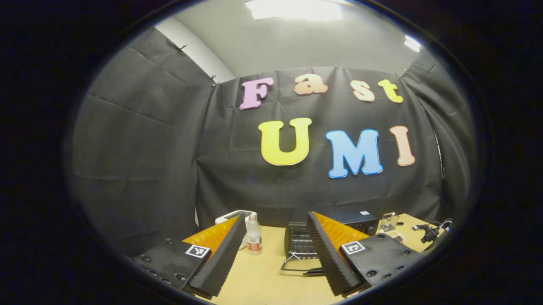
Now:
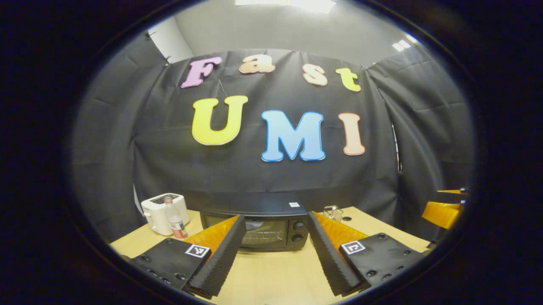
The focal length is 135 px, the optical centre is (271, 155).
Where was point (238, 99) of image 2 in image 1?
[302, 121]
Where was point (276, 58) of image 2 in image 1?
[324, 77]
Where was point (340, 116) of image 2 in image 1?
[391, 129]
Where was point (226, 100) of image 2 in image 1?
[291, 122]
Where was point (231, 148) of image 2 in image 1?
[300, 167]
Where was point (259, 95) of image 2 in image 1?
[319, 116]
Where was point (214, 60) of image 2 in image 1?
[267, 81]
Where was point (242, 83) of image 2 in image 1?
[301, 104]
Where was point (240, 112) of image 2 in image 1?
[306, 133]
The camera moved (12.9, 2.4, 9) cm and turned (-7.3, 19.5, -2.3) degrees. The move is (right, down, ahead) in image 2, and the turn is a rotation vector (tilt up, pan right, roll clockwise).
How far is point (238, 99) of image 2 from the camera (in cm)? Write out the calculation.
Match in image 1: (302, 121)
Lens distortion: too large to triangulate
Depth ≈ 75.1 cm
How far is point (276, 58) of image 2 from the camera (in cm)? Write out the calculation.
Match in image 1: (324, 77)
Lens distortion: too large to triangulate
Depth ≈ 81.2 cm
